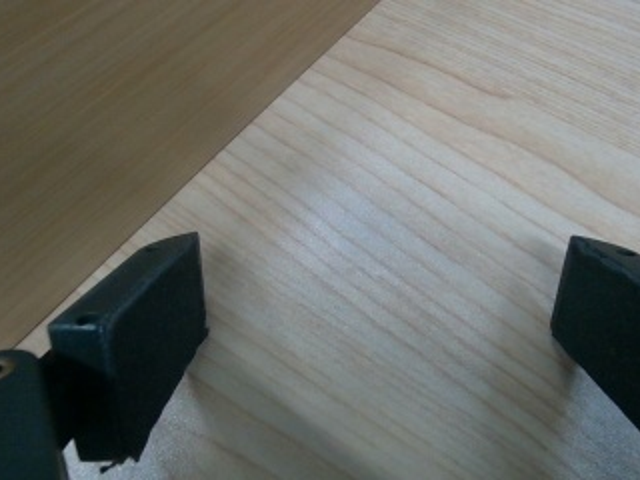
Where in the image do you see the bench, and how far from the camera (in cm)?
(471,201), 14.2 cm
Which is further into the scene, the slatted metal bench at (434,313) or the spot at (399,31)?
no slatted metal bench visible
